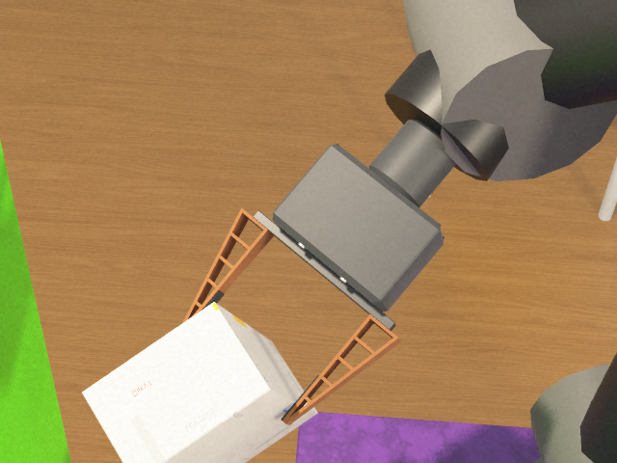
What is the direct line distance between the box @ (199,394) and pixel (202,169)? ~6.3 feet
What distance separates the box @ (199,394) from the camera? ~2.1 feet
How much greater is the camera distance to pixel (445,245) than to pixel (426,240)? ~5.6 feet
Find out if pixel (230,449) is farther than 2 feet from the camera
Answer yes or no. yes
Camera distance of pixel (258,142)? ~8.6 feet
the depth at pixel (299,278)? ~7.8 feet
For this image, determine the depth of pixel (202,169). ~8.4 feet
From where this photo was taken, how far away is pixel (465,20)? ~2.3 feet
